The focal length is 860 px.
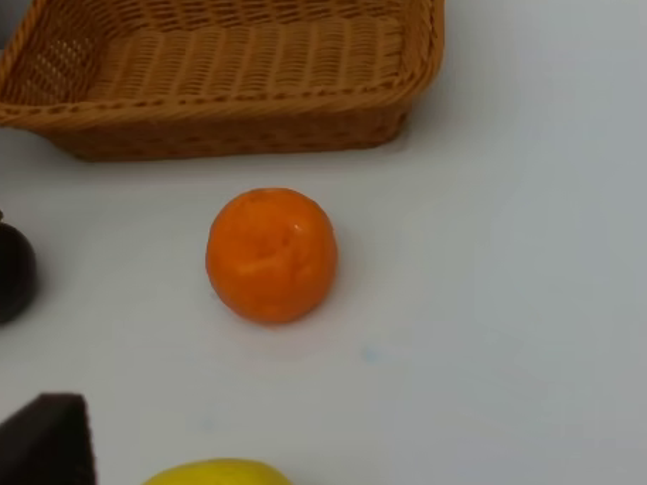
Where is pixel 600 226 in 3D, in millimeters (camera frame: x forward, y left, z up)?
(485, -158, 9)

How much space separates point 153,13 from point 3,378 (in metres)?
0.32

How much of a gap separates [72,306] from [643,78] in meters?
0.39

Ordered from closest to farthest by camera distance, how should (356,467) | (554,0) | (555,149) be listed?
(356,467)
(555,149)
(554,0)

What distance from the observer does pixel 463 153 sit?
0.54 metres

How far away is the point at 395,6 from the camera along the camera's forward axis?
638 mm

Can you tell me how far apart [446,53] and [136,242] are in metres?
0.25

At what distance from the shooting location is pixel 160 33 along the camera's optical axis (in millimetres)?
681

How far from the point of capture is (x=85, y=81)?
2.107 ft

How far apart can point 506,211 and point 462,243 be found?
0.116 feet

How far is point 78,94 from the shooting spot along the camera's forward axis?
631 mm

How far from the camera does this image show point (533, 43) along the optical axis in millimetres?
602

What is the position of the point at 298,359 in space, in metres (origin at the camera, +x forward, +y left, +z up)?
(0.460, 0.013, -0.062)

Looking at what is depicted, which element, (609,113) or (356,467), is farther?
(609,113)

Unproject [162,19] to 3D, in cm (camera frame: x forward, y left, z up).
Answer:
(67.7, 12.5, 17.5)

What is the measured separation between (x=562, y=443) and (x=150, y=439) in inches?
7.93

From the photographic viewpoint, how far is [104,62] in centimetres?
66.5

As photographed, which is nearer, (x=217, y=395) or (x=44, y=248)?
(x=217, y=395)

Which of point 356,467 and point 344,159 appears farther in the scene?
point 344,159

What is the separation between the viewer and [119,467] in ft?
1.43

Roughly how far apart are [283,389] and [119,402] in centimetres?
8.6

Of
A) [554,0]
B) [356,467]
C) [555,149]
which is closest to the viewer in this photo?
[356,467]

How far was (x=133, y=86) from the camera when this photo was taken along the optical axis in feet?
2.10
